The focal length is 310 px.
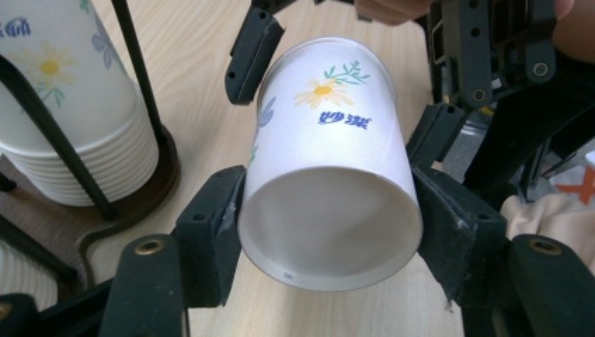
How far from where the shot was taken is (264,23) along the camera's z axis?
12.2 centimetres

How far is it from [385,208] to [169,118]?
0.735 ft

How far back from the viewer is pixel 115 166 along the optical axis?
17.0cm

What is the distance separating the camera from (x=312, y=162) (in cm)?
7.1

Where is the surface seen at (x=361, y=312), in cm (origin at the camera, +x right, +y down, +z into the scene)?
(3.9, 8.9, 18.7)

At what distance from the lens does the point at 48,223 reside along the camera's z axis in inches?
6.90

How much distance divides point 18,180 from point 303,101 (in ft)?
0.67

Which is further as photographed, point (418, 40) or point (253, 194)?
point (418, 40)

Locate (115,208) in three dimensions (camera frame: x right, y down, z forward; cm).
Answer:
(-11.2, 2.4, 18.7)

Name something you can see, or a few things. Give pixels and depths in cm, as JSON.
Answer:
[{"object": "white daisy-printed paper cup", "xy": [330, 141], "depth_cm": 7.5}]

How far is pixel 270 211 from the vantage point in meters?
0.08

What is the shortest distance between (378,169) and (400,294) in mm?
159

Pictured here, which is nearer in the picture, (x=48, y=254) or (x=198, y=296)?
(x=198, y=296)

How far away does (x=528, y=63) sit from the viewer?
0.11 m

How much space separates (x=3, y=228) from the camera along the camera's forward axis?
0.12 m

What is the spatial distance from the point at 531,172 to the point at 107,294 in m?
1.42

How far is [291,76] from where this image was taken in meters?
0.10

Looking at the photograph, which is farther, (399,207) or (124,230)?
(124,230)
